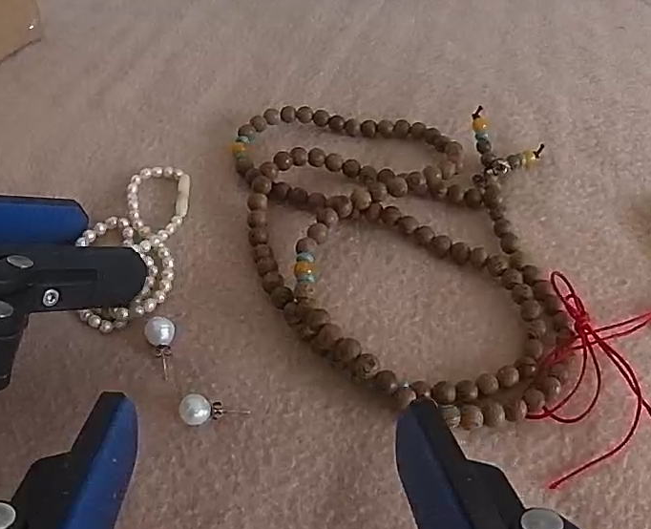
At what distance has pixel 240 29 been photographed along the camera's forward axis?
0.923ft

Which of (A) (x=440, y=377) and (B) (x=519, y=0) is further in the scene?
(B) (x=519, y=0)

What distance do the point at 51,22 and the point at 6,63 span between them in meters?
0.045

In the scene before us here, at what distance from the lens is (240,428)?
154mm

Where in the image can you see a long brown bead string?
[380,257]

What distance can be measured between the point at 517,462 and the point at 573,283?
66 mm

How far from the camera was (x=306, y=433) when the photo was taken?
153 millimetres

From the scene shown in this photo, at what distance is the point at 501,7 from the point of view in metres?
0.304

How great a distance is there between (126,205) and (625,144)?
20.7cm

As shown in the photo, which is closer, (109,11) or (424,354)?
(424,354)

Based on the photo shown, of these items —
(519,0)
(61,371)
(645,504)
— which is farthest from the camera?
(519,0)

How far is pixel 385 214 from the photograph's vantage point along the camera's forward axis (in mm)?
194

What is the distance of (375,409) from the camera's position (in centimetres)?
15.7

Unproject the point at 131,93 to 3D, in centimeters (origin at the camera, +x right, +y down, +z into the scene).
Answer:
(-8.6, -7.7, 24.6)

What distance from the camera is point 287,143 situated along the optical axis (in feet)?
0.739

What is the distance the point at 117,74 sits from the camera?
257mm

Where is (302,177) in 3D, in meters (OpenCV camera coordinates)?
(-0.008, -0.032, 0.212)

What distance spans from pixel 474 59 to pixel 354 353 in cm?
17.7
